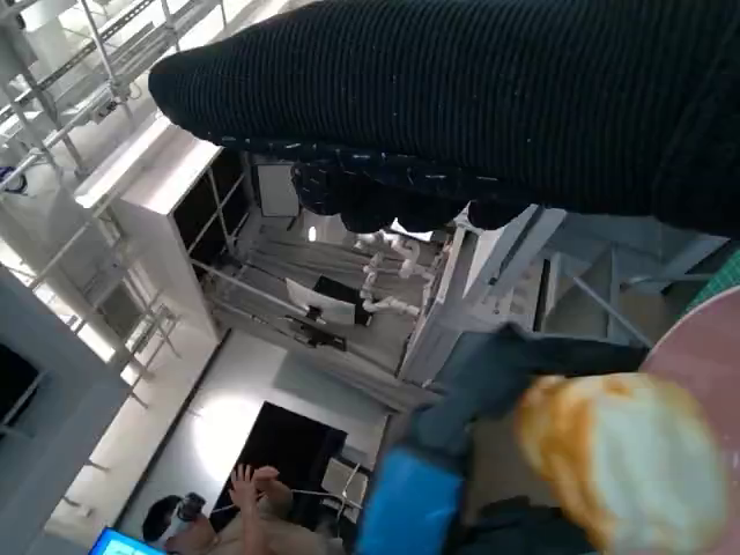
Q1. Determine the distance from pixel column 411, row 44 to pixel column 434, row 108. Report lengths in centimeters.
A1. 1.0

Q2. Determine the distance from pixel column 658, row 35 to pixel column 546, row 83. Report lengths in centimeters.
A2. 1.4

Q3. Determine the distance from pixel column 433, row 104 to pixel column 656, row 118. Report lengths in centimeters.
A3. 3.0

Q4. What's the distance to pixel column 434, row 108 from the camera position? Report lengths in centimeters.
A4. 7.1

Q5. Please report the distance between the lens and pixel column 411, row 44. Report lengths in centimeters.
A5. 7.0

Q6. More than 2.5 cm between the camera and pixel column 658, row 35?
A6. yes

